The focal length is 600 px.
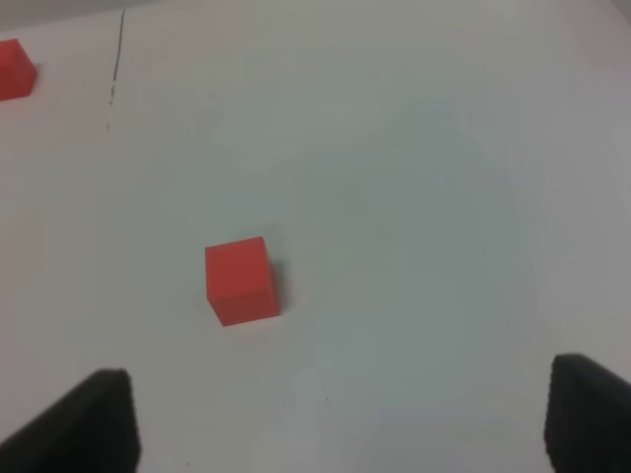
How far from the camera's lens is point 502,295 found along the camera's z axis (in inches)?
15.65

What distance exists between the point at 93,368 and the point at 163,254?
97 millimetres

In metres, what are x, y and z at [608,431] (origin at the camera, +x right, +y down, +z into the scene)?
(0.046, 0.031, 0.096)

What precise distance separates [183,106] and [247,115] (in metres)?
0.063

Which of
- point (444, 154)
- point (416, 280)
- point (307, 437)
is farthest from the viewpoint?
point (444, 154)

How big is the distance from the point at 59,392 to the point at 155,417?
66 mm

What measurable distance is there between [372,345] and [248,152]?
0.213 m

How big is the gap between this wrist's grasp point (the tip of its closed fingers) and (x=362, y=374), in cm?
26.0

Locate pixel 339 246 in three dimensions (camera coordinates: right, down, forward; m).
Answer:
(0.016, 0.007, 0.437)

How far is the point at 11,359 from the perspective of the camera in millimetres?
399

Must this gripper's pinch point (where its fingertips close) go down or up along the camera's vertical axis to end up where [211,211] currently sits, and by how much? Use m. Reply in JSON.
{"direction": "up", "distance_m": 0.050}

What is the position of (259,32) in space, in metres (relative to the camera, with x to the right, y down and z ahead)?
(-0.060, -0.213, 0.625)

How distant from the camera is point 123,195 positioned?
489 mm

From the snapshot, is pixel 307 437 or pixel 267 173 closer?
pixel 307 437

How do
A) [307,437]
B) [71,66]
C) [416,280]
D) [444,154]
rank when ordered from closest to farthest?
[307,437]
[416,280]
[444,154]
[71,66]

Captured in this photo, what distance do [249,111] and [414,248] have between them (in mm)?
214

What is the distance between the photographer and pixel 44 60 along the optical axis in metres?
0.607

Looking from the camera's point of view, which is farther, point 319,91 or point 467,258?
point 319,91

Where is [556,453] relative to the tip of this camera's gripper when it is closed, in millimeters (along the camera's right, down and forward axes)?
(43, 11, -4)

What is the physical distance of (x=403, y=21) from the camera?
24.11 inches

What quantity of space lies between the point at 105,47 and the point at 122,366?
36.8cm

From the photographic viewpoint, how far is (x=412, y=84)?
0.547 m

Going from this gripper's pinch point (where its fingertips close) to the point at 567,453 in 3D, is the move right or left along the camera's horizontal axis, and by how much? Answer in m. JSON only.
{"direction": "right", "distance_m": 0.043}

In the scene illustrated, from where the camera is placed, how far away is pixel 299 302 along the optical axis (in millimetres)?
411

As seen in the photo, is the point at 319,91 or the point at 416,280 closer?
the point at 416,280

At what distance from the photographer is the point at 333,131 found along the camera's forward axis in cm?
51.8

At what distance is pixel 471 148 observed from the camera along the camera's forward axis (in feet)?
1.601
